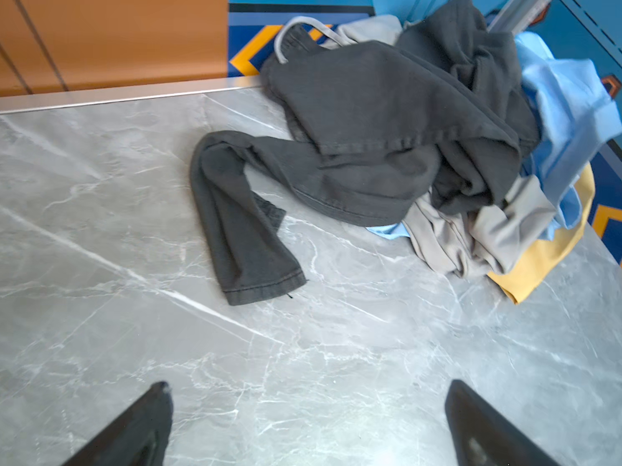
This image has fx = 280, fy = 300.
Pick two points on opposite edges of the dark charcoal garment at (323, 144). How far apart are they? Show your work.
Real size: about 33.5 cm
Edges: (195, 201), (463, 83)
Size in the image = sqrt((463 - 195)^2 + (201 - 83)^2) = 293 px
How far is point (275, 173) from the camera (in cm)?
33.0
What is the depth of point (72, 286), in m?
0.259
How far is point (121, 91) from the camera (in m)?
0.357
